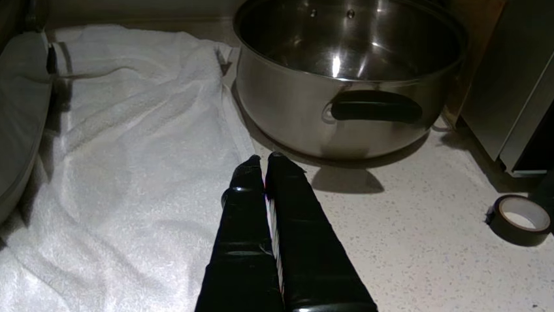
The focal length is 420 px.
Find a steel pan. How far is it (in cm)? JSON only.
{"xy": [347, 61], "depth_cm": 54.8}
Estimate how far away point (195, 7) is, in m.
0.64
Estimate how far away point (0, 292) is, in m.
0.34
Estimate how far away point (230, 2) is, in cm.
63.9
